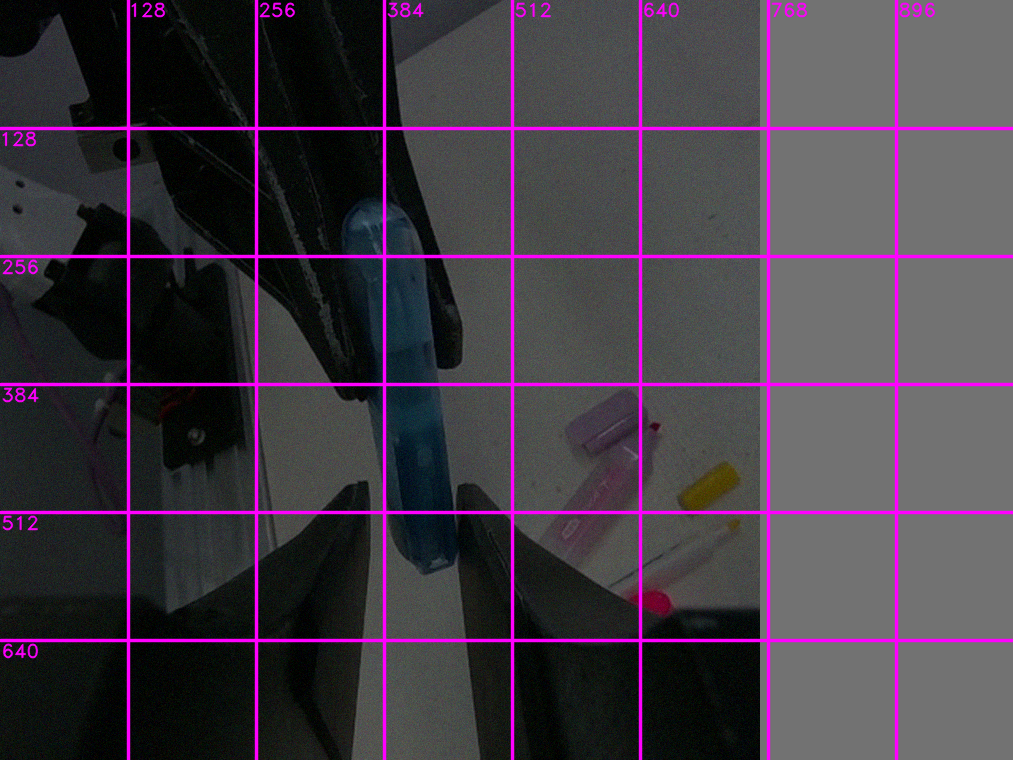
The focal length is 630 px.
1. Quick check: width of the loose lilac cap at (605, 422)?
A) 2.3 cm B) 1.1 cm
A
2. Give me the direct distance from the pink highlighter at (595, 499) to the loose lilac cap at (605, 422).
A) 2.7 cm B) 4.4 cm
B
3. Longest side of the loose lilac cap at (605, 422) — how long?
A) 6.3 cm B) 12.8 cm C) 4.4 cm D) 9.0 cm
C
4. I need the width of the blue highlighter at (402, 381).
1.2 cm.
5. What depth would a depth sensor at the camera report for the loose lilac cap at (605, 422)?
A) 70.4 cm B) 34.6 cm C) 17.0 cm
B
